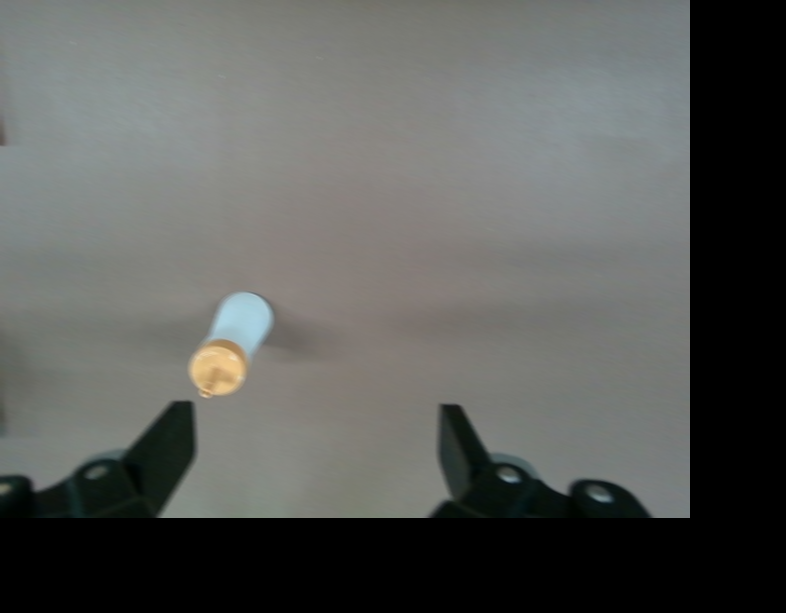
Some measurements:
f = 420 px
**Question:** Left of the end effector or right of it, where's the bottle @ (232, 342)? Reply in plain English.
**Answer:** Looks like left.

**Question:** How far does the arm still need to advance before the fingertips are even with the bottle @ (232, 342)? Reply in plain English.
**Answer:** The bottle @ (232, 342) is 0.256 m ahead.

